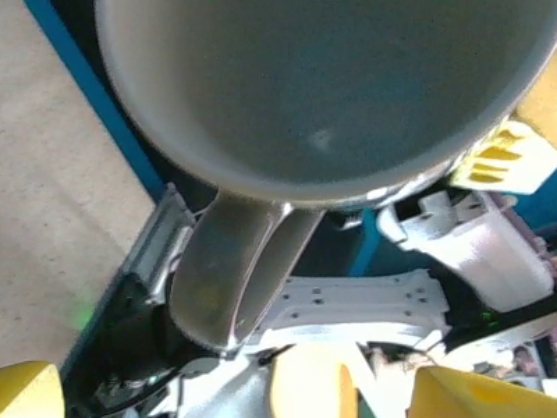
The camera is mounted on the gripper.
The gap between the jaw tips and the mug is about 7.9 centimetres.
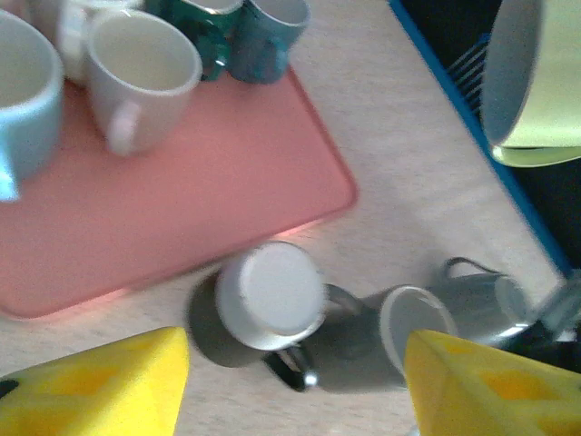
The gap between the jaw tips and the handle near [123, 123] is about 22.0 centimetres.
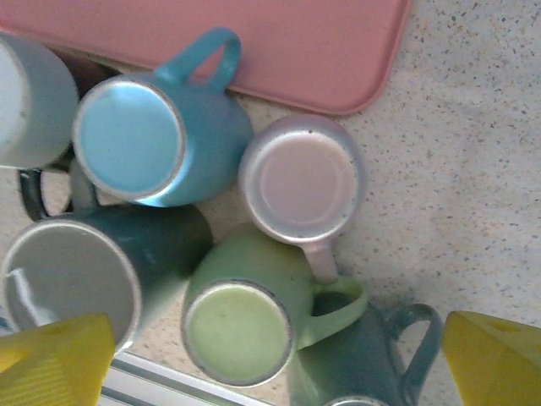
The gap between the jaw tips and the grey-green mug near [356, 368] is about 10.8 centimetres.
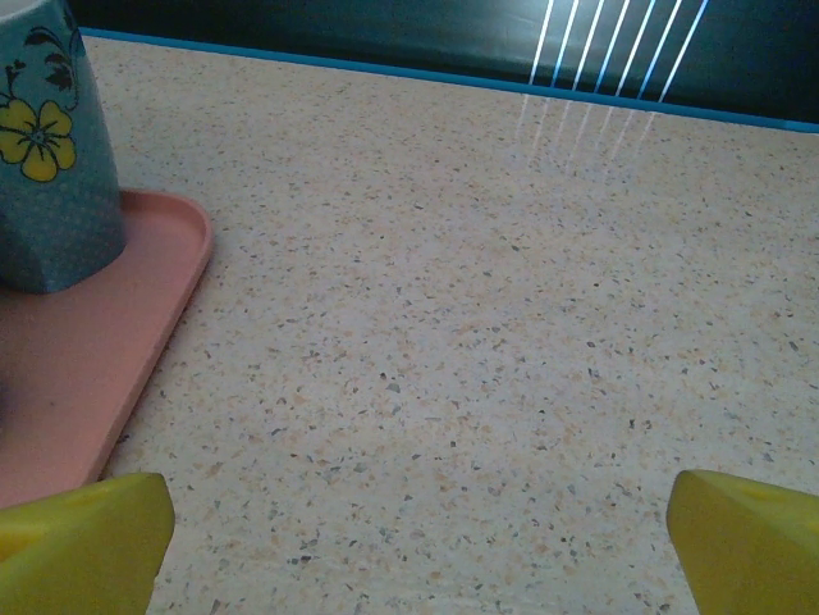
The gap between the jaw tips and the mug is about 17.4 centimetres.
